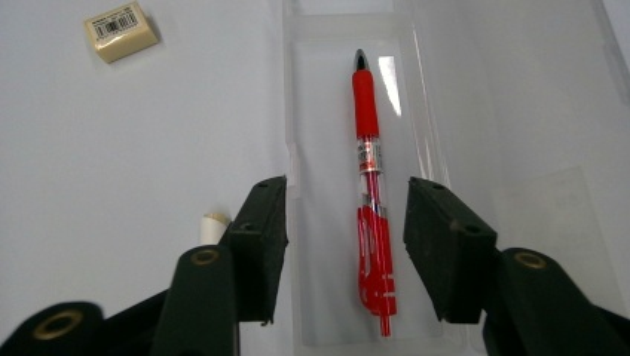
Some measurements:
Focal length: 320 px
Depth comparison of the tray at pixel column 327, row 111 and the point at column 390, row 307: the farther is the tray at pixel column 327, row 111.
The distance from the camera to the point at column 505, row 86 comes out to 7.4 in.
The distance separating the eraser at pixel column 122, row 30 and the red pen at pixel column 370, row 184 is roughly 6.4 in.
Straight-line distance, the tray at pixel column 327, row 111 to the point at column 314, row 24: 2.4 in.
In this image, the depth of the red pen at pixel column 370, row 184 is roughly 6.3 in.
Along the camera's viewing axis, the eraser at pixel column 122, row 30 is 7.1 in out.
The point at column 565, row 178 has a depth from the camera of 4.2 in.
